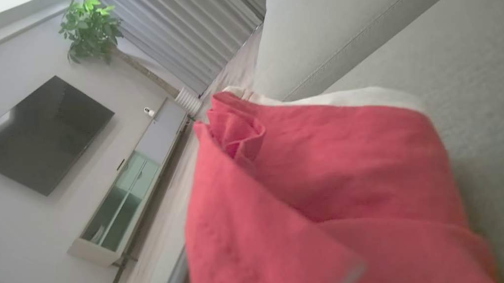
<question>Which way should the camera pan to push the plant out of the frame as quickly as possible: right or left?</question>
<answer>right</answer>
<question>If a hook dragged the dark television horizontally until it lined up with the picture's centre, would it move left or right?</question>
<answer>right</answer>
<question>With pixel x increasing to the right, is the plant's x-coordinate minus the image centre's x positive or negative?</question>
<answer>negative</answer>
